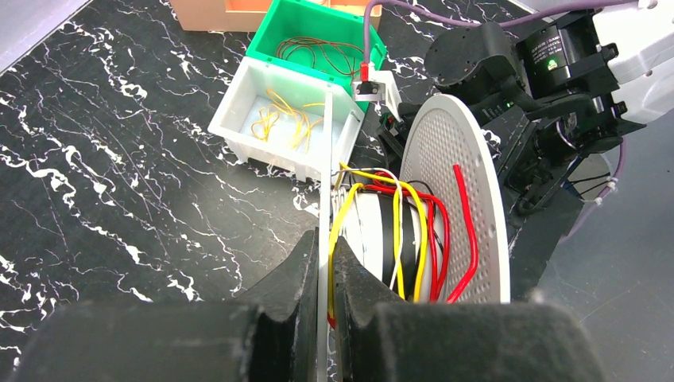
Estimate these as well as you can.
**what is distance of the surface at (389, 52) to the camera**
About 23 inches.

**Relative to the surface at (477, 331), how far back does the surface at (156, 167) sit?**
It's 18 inches farther away.

**How much more distant from the viewpoint is the surface at (99, 293) than the surface at (470, 140)?**
The surface at (99, 293) is 12 inches farther back.

**Looking at this photo, what's the depth of the surface at (80, 99)?**
Maybe 20 inches.

**Along the viewing direction, how far away is the surface at (656, 334)?**
I'd estimate 18 inches.

